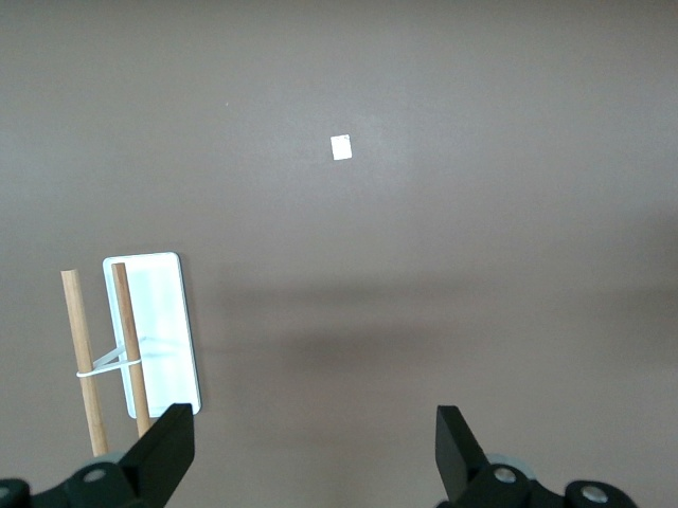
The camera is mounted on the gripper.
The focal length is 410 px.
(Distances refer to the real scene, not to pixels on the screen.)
How far would I have to move to get from pixel x=404, y=113 to pixel x=408, y=486 in a straight line?
Answer:
0.536 m
Give the depth of pixel x=404, y=113 relative to the camera.
Answer:
0.535 m
From this vantage point, how far off is pixel x=396, y=128?
Answer:
0.538 m
How far is pixel x=176, y=128 located from pixel x=541, y=35?
Answer:
0.489 m
Quick one: depth of pixel x=176, y=128?
Answer:
0.545 m
Could you estimate how far pixel x=561, y=44 is from the camera?
Answer:
0.519 m
